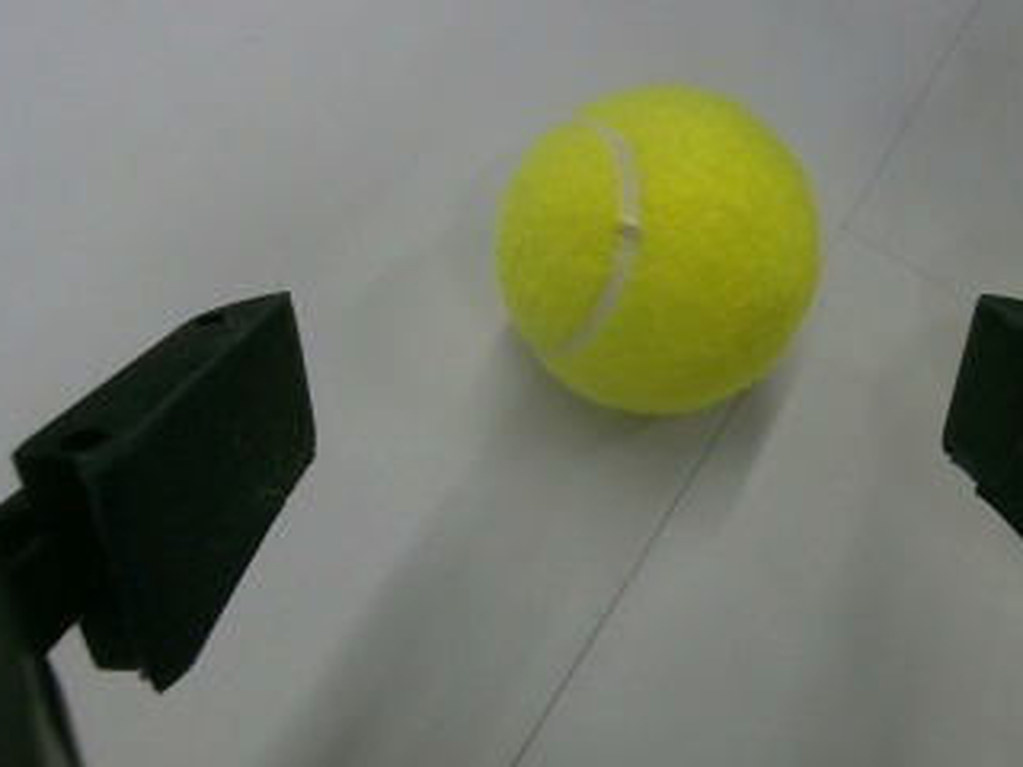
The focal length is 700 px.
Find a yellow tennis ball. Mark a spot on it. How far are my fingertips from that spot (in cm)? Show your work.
Where the fingertips would meet: at (615, 353), depth: about 10.8 cm
Yellow tennis ball: at (656, 247), depth: about 11.5 cm
Forward = object depth - fingertip depth = 11.5 - 10.8 = 0.7 cm
Right of the fingertips: about 0.7 cm
Down from the fingertips: about -1.8 cm
Total distance = sqrt(forward^2 + right^2 + down^2) = sqrt(0.7^2 + 0.7^2 + (-1.8)^2) = 2.1 cm
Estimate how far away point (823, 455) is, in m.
0.167
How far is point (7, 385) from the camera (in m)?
0.148
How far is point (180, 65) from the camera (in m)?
0.196
